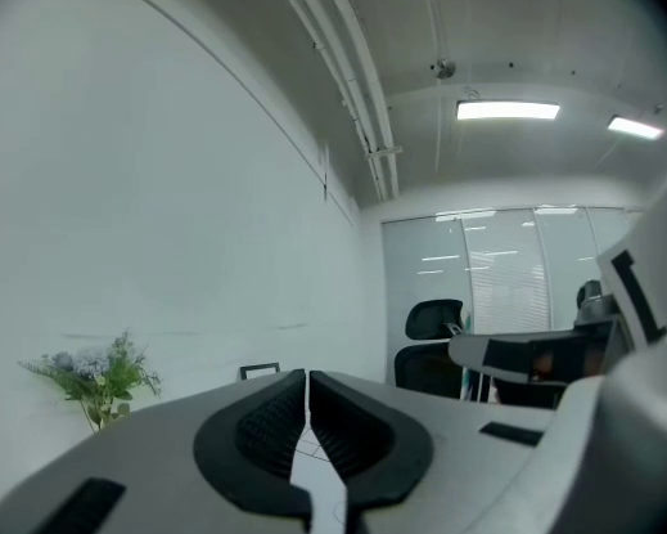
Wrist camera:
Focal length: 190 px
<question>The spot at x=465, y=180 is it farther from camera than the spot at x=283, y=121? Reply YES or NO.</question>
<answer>YES</answer>
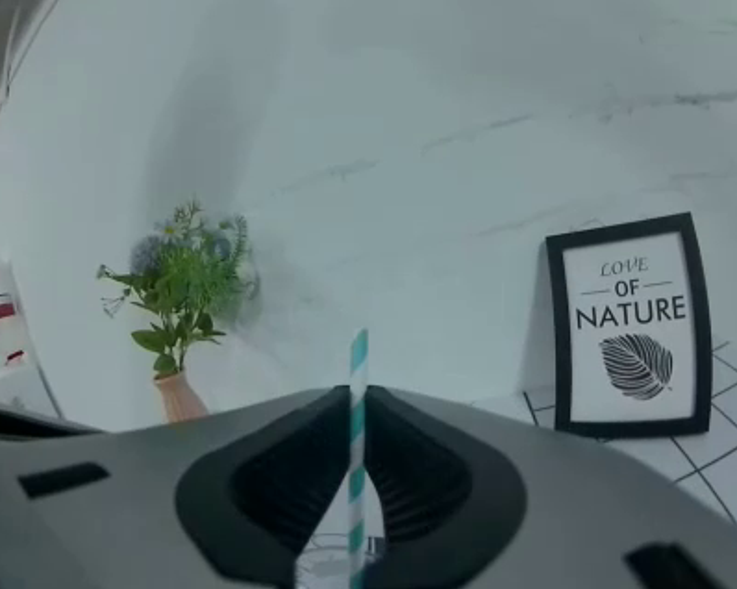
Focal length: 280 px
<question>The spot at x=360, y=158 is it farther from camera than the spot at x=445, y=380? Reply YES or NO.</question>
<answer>NO</answer>
